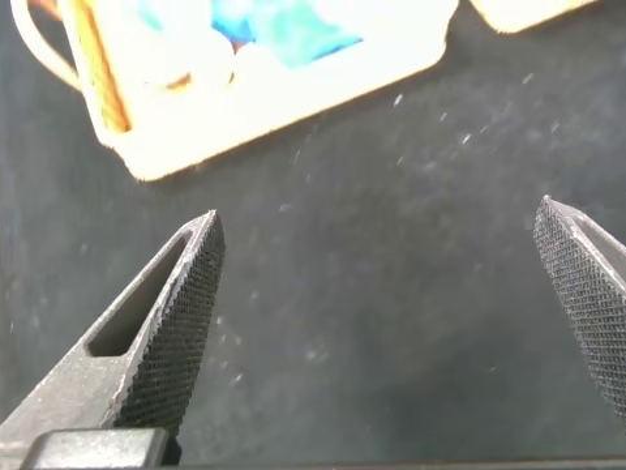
What is the distance between the camera and the point at [404, 253], in centimeters? A rough figure will do.
=> 41 centimeters.
What is the distance between the camera and the point at [407, 203], in centimeters? A rough figure will do.
=> 44 centimeters.
What is the distance between the camera and the point at [502, 81], in centimeters? A rough figure will do.
=> 48 centimeters.
What is the distance between the camera and the point at [582, 169], in centimeters? A rough figure will do.
=> 43 centimeters.
What is the distance between the camera and the point at [324, 308], in centimeters? A rough figure will do.
=> 40 centimeters.
What is the distance between the camera and the point at [35, 163], in centimeters? A rough figure will do.
=> 51 centimeters.
Please estimate how far the point at [502, 81] lies from the point at [324, 308]. Measure in centimeters. A rough figure will do.
=> 34 centimeters.
